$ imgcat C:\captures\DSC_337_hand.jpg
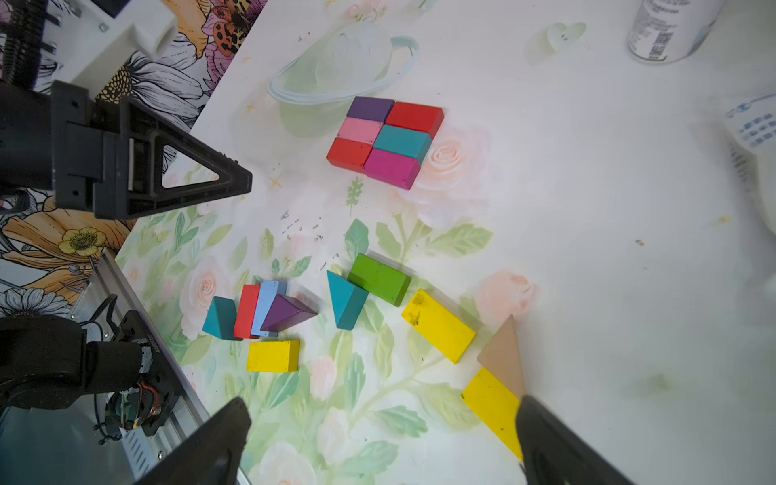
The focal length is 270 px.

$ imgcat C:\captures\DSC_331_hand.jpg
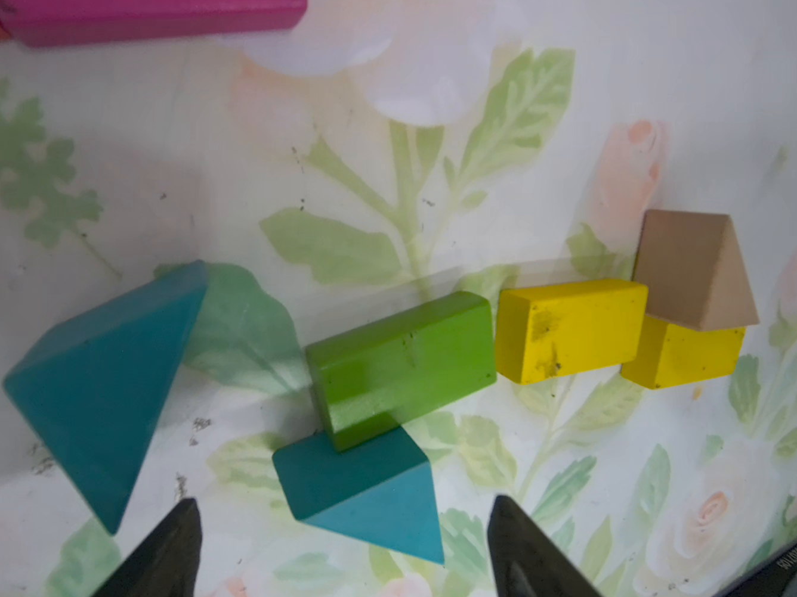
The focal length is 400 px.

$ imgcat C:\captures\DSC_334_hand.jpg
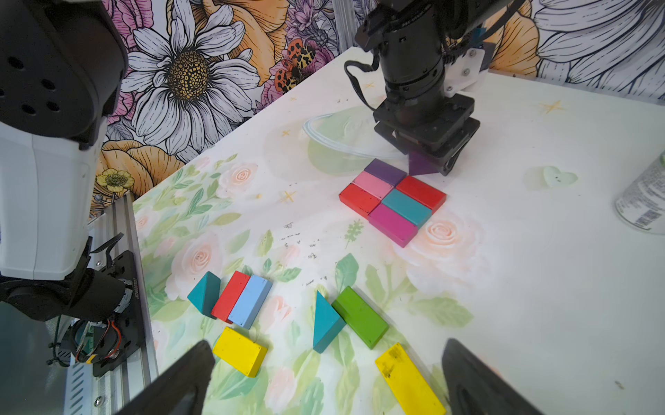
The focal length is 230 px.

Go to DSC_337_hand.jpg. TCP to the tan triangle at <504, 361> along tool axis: 8 cm
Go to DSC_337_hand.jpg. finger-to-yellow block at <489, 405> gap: 14 cm
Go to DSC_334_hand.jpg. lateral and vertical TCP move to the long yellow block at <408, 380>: right 7 cm / down 13 cm
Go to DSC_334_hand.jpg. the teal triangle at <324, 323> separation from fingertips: 16 cm
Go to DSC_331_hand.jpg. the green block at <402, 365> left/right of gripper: right
